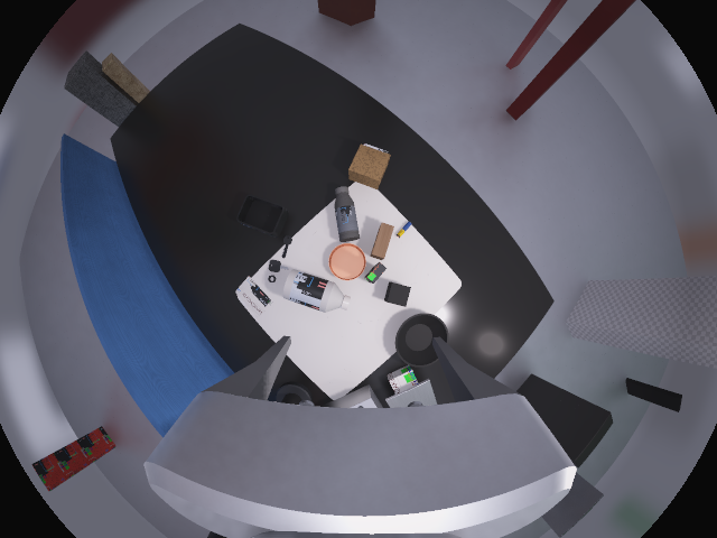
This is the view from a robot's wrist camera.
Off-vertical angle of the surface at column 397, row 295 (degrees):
90 deg
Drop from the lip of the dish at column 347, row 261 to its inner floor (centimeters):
1.8 cm
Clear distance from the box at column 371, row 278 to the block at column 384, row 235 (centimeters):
1.6 cm
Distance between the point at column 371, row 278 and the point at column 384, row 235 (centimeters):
11.2 cm
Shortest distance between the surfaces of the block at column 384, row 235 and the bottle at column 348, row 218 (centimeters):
3.3 cm
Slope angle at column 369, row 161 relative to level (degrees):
0 deg
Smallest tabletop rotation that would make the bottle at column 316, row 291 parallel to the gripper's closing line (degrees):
17 deg
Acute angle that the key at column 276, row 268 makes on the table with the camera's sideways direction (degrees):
10 deg
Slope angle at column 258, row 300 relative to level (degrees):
0 deg
